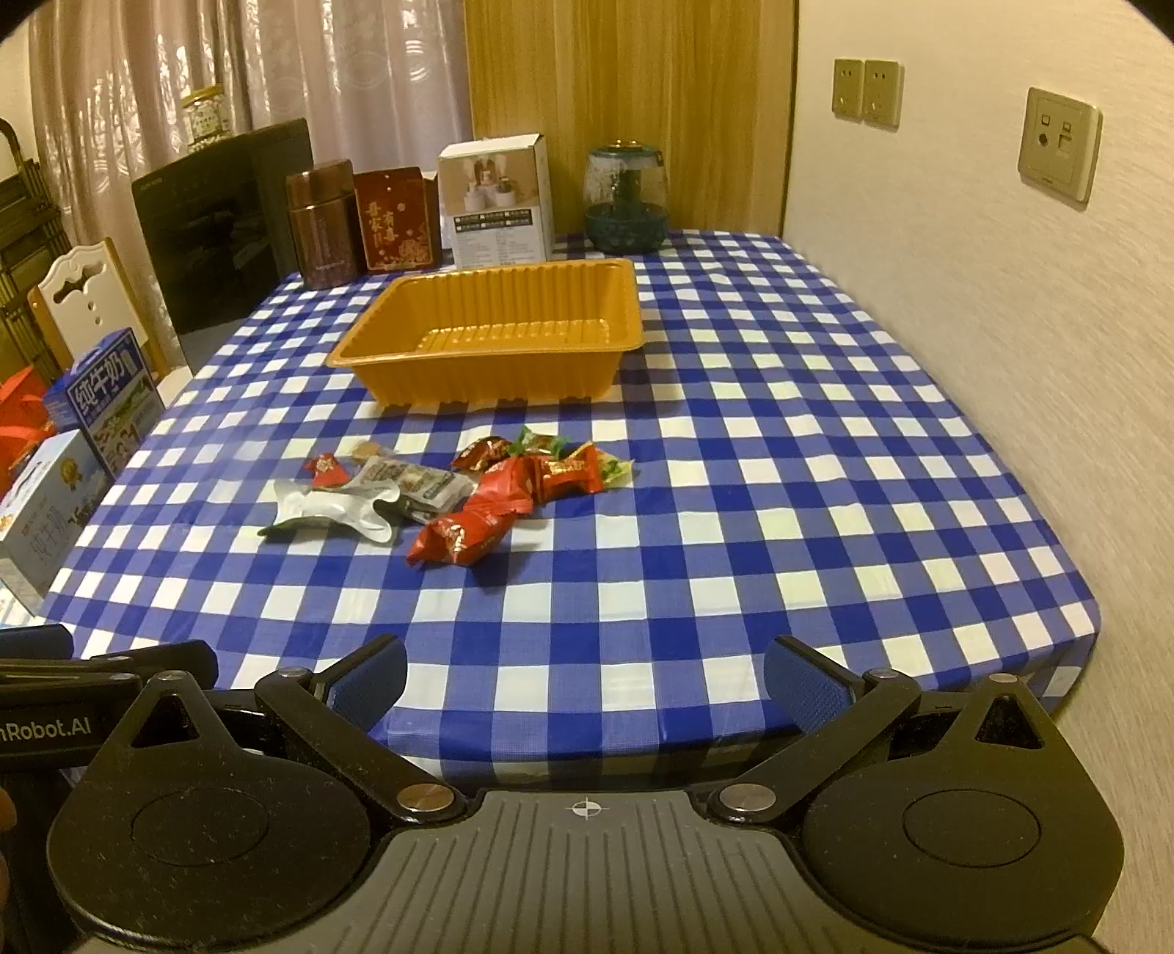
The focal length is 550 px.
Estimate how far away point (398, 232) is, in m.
0.706
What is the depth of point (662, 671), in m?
0.282
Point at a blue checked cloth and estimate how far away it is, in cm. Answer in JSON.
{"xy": [813, 492], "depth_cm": 37.8}
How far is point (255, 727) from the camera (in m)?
0.073
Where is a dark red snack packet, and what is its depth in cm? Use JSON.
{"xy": [483, 452], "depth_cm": 40.1}
